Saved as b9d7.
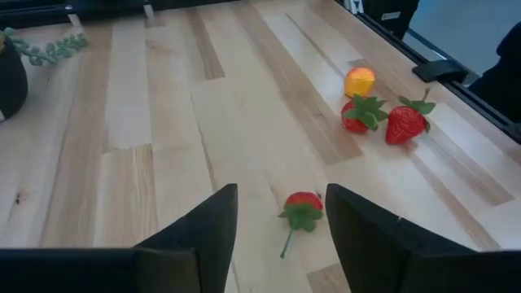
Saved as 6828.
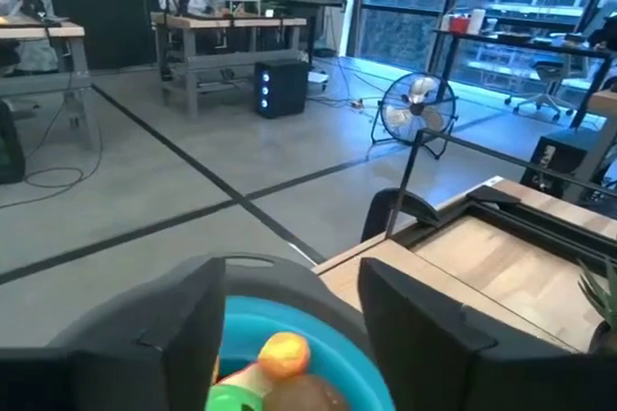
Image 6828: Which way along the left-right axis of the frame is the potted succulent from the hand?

right

